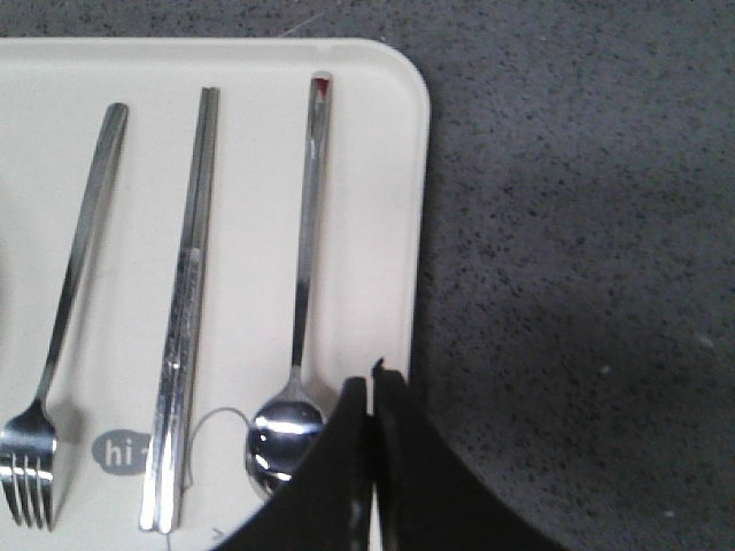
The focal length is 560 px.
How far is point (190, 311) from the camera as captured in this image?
0.791 feet

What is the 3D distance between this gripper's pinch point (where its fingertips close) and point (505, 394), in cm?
11.9

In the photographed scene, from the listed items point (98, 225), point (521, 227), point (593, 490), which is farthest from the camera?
point (98, 225)

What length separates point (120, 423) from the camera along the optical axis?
23.7cm

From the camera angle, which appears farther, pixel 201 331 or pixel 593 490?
pixel 201 331

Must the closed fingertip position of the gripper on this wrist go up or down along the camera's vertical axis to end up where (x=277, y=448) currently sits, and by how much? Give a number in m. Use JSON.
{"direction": "down", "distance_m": 0.039}

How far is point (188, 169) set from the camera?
256 mm

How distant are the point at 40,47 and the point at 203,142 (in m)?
0.099

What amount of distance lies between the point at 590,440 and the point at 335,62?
0.188m

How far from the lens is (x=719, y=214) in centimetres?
22.4

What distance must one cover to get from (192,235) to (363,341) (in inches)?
3.47

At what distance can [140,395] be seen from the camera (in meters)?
0.238

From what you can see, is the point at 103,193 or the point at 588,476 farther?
the point at 103,193

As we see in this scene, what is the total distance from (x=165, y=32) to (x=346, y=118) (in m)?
0.099

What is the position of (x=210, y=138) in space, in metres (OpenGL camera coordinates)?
(-0.069, 0.056, -0.255)

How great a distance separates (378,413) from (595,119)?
190 mm

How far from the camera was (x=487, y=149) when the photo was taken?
0.241 metres

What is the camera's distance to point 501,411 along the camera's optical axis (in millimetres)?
220

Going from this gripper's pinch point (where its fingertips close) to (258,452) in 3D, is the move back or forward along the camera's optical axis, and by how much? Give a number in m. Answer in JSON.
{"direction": "forward", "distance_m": 0.104}

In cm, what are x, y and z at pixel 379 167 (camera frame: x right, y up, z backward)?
(0.7, 4.1, -24.3)

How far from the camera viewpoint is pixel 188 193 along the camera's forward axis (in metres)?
0.251

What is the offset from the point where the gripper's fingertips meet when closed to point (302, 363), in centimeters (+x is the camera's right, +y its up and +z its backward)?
(-2.8, -1.0, -11.6)

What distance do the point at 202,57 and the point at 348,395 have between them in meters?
0.212

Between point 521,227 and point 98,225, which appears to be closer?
point 521,227

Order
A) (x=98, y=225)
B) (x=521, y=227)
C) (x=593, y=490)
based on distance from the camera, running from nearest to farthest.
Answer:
(x=593, y=490), (x=521, y=227), (x=98, y=225)

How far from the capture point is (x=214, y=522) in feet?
0.738

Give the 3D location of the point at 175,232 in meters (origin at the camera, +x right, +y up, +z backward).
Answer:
(-0.083, 0.013, -0.250)
